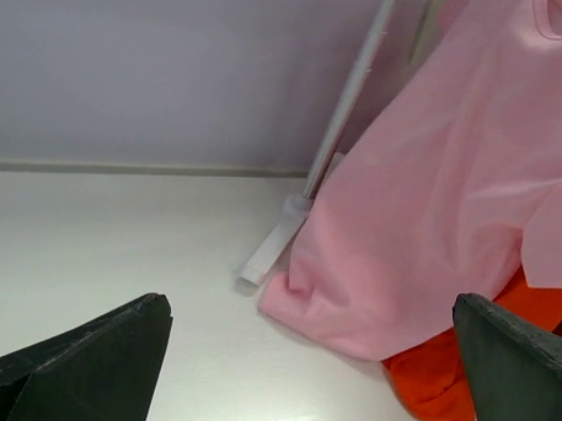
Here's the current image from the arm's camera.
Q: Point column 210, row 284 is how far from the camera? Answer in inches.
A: 23.6in
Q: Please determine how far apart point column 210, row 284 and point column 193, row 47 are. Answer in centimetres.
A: 31.7cm
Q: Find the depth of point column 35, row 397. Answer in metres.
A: 0.085m
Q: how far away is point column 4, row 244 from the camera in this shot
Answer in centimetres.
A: 57.3cm
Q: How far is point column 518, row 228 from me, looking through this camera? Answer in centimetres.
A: 43.6cm
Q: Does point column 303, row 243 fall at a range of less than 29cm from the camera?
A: No
